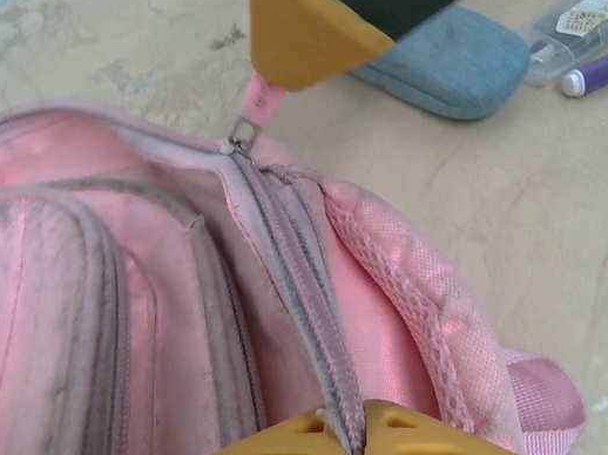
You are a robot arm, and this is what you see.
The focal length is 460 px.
Based on this wrist cam shot, is the blue-grey pouch @ x=448, y=59 left of where the TCP is now?
Answer: No.
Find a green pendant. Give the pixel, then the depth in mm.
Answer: Not in frame.
